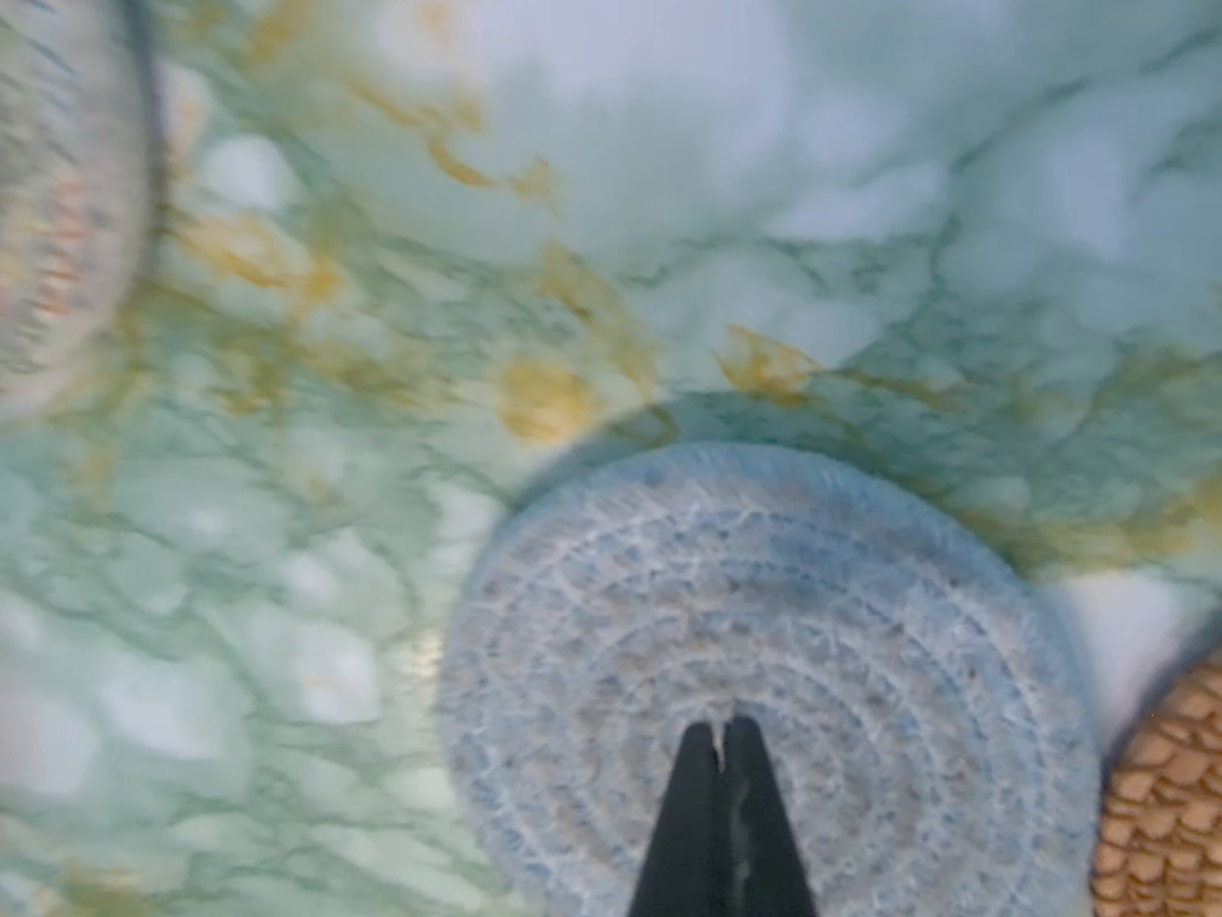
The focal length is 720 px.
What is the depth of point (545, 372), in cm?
10.8
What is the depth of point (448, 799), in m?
0.130
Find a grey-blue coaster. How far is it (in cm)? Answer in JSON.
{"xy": [722, 578], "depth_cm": 10.7}
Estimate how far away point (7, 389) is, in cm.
12.1
